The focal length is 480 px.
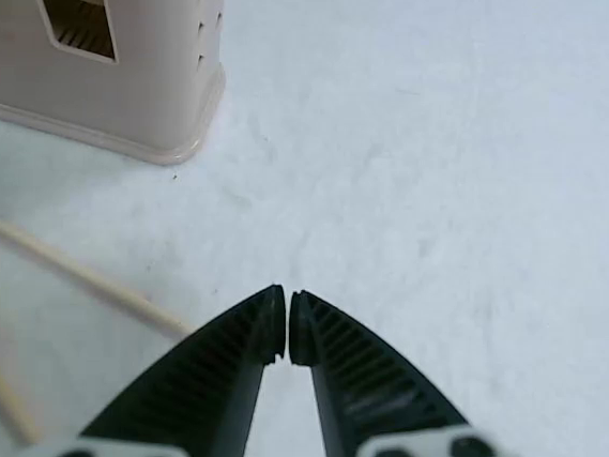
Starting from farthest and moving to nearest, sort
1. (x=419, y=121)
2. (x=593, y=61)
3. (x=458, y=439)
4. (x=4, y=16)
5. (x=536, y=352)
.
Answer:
(x=593, y=61)
(x=419, y=121)
(x=536, y=352)
(x=4, y=16)
(x=458, y=439)

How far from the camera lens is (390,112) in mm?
276

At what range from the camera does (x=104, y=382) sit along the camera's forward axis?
185 mm

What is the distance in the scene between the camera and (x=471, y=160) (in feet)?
0.891

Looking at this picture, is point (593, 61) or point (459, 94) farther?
point (593, 61)

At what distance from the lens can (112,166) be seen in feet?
0.746

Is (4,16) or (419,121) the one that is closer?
(4,16)

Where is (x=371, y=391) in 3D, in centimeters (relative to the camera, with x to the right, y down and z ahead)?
(1.3, 3.2, 9.4)

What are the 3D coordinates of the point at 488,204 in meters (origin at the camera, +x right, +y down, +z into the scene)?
(0.100, -0.013, 0.259)

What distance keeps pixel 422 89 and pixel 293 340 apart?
0.685 ft

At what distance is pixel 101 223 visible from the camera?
214mm

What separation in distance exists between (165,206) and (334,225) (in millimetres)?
80

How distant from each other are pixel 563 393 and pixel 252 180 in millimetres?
177

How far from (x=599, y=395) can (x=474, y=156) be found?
13.6 cm

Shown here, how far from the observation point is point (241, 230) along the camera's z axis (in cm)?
22.5

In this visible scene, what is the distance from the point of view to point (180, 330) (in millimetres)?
200

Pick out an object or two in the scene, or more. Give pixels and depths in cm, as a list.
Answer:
- loose stick (86, 279): 20.2 cm

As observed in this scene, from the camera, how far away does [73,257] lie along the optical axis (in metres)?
0.205
